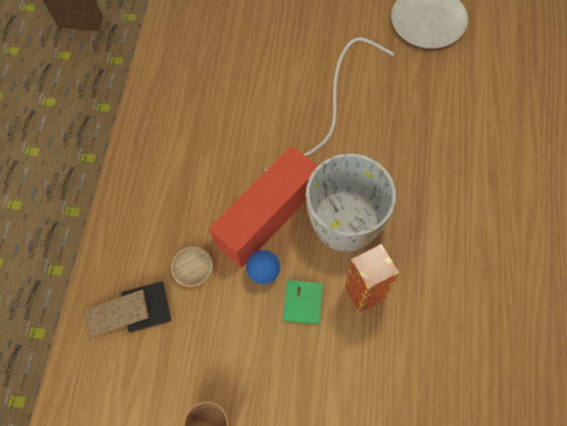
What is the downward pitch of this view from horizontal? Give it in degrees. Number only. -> 68
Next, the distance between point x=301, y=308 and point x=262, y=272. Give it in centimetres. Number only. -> 9
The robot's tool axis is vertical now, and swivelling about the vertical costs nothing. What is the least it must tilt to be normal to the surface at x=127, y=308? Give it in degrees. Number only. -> 12
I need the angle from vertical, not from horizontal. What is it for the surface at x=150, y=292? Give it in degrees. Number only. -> 90
